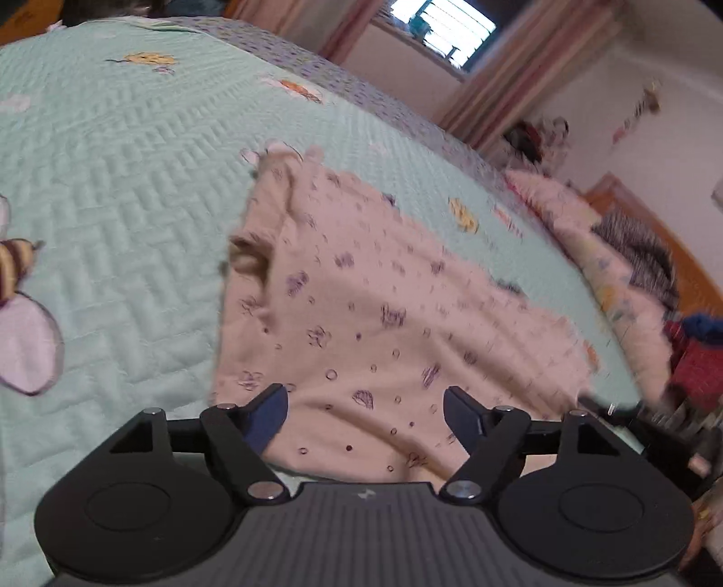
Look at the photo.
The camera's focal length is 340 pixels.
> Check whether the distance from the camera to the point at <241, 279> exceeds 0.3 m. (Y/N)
N.
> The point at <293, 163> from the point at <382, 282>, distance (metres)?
Around 0.16 m.
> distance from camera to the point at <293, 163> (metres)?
Around 0.30 m.
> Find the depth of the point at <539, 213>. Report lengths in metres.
Around 1.43 m.
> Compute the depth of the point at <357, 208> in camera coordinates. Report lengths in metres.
Around 0.31 m.
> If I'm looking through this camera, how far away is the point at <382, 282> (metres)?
Around 0.24 m.
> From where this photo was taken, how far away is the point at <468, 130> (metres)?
Around 2.31 m.
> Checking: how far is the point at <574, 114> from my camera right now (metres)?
Around 2.06 m.
